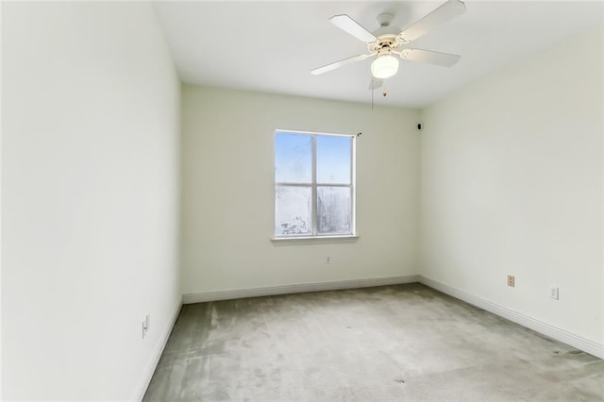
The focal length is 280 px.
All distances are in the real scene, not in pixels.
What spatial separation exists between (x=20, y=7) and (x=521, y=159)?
12.1 feet

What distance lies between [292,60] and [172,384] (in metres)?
2.95

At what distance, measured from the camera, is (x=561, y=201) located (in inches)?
98.7

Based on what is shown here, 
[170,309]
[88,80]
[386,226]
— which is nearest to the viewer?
[88,80]

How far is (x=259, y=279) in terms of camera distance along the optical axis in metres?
3.68

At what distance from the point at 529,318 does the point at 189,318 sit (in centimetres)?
349

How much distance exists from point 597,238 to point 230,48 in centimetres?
356

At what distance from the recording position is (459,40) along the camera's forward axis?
244 centimetres

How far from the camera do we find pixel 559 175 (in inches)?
99.1

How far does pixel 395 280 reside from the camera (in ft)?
14.0

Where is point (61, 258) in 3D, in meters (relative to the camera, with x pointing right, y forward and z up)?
(-0.80, 0.92, -0.19)

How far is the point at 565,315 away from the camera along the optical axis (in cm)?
247

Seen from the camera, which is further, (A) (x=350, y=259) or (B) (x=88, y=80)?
(A) (x=350, y=259)

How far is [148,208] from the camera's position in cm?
195

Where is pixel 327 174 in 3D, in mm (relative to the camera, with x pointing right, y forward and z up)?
(369, 4070, 397)

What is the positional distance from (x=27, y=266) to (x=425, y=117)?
4.65 metres

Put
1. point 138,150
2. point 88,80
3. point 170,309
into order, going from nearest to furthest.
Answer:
point 88,80
point 138,150
point 170,309

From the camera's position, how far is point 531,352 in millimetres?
2303

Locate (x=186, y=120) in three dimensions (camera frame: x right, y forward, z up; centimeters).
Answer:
(-143, 343, 100)

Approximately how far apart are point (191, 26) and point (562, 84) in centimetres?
330

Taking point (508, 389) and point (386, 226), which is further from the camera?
point (386, 226)

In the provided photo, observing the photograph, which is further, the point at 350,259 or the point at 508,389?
the point at 350,259

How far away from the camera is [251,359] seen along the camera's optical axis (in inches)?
86.8
